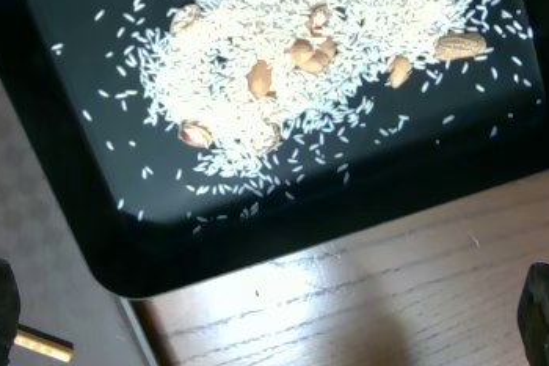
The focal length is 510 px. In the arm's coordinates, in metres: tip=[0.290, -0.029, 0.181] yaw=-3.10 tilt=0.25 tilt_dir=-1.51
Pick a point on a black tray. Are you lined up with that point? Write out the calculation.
Black tray: pixel (529, 124)
Where the gripper would land: (265, 121)
Gap right in the image ≈ 0.148 m
Gap up in the image ≈ 0.000 m
Image right, in the arm's axes = (cos(yaw), sin(yaw)) = (cos(-3.10), sin(-3.10)) = (-0.999, -0.042)
Image up, in the arm's axes = (-sin(yaw), cos(yaw)) = (0.042, -0.999)
Move = gap right × image right + gap up × image up = 0.148 × (-0.999, -0.042) + 0.000 × (0.042, -0.999) = (-0.148, -0.006) m
Goal = tip + move = (0.290, -0.029) + (-0.148, -0.006) = (0.142, -0.035) m
Length of the move = √((-0.148)² + (-0.006)²) = 0.148 m
Lined up (within 0.02 m)? 0.148 ≥ 0.02, so no
